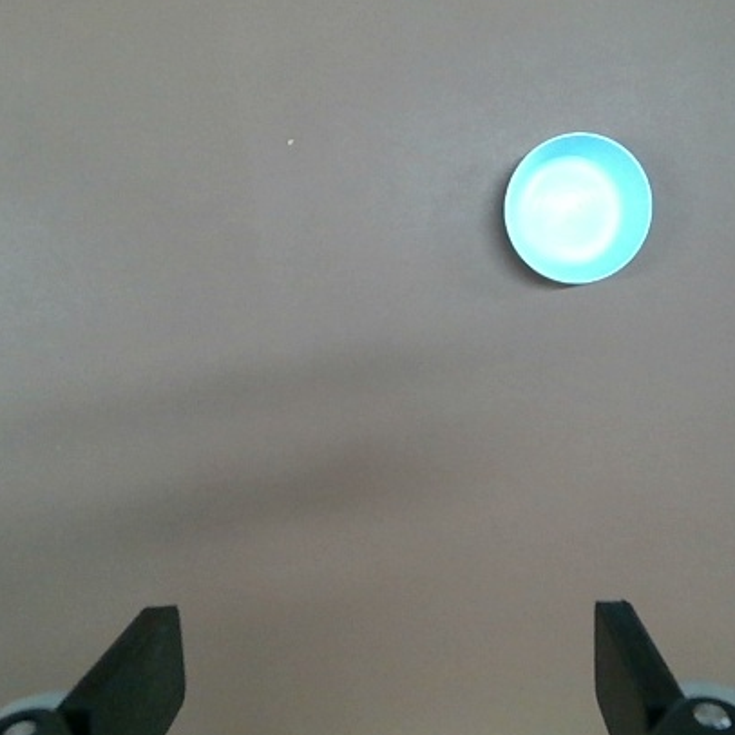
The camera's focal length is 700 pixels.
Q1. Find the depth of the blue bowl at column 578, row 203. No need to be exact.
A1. 0.60 metres

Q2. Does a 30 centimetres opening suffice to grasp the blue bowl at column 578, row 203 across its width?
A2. Yes

